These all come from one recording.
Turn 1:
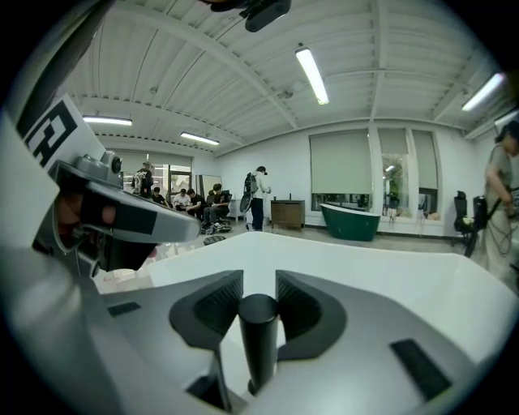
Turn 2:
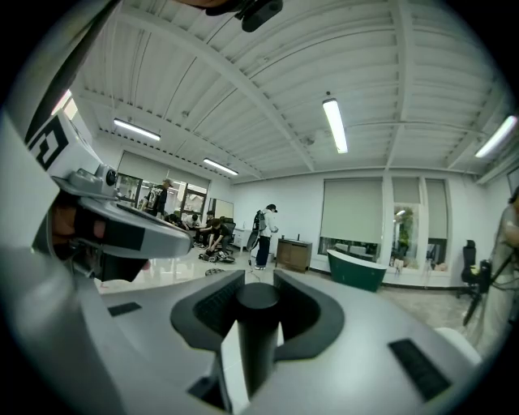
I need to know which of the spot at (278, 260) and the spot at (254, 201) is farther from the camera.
the spot at (254, 201)
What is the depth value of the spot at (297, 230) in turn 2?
3.4 m
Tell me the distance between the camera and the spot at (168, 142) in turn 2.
2.8 m
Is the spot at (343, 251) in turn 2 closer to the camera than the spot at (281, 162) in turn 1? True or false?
true
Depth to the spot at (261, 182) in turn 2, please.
4.5 m
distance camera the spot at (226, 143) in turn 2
2.8 m
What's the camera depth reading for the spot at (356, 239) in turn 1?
2.0 m
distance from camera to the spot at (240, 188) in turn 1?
4.4 m
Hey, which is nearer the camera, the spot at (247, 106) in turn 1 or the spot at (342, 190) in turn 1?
the spot at (247, 106) in turn 1
